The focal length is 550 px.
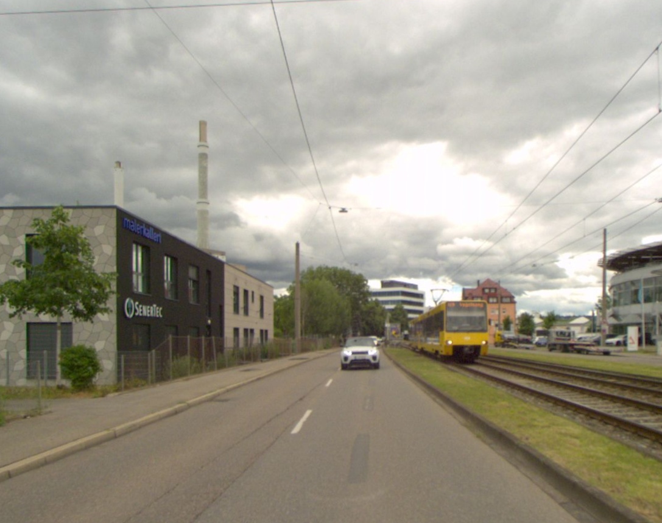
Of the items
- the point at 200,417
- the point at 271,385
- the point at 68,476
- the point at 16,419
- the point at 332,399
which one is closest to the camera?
the point at 68,476

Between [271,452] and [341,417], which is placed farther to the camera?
[341,417]

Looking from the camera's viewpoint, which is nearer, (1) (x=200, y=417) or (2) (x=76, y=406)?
(1) (x=200, y=417)

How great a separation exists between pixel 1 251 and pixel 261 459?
868 inches

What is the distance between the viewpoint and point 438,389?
13586 millimetres

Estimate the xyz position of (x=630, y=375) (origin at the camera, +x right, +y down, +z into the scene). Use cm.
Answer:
(1025, 392, 1806)

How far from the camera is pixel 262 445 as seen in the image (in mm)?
8560

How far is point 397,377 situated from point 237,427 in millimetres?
10334

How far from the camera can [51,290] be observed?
625 inches

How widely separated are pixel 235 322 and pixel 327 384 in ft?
85.7

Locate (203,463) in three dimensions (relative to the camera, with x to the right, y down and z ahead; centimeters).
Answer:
(-175, 278, 739)

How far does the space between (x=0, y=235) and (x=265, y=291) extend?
33549 millimetres

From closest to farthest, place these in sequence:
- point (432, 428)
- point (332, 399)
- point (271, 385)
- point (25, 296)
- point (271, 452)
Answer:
point (271, 452) < point (432, 428) < point (332, 399) < point (25, 296) < point (271, 385)

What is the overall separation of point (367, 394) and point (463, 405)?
177 inches

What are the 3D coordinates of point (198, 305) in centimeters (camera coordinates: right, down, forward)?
(-821, 290, 3502)

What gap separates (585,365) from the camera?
24.0m

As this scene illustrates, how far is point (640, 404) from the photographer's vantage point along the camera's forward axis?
11.0 meters

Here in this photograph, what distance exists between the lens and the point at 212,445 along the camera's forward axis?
28.5 ft

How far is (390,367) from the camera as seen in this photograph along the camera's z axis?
2531 cm

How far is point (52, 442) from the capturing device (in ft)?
28.6

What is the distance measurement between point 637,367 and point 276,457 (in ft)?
59.5

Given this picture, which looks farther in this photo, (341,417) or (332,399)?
(332,399)

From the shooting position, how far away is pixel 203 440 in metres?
9.18
